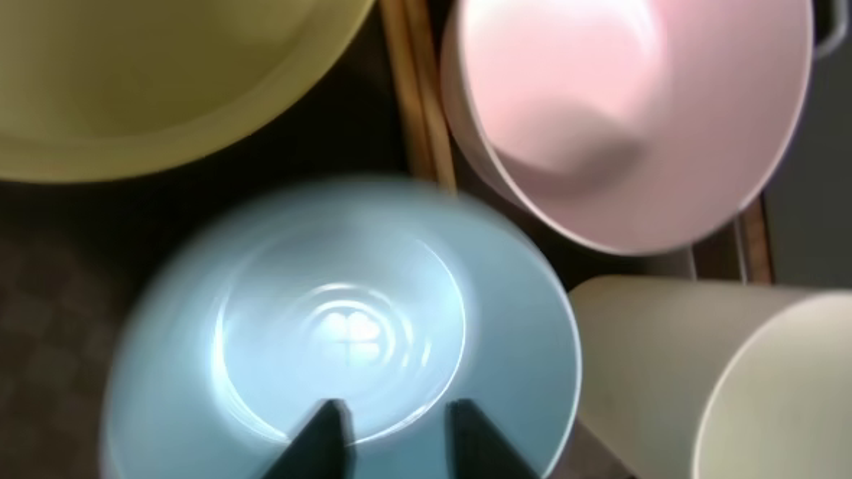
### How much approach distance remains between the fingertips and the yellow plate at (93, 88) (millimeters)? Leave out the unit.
76

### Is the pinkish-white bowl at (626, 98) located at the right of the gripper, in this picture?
Yep

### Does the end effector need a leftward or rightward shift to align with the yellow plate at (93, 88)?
left

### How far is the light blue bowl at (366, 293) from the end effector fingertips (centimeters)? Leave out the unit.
6

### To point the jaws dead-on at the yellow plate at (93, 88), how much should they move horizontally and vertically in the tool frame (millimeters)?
left by 89, then up by 57

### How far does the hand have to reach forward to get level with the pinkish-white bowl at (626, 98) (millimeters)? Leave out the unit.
117

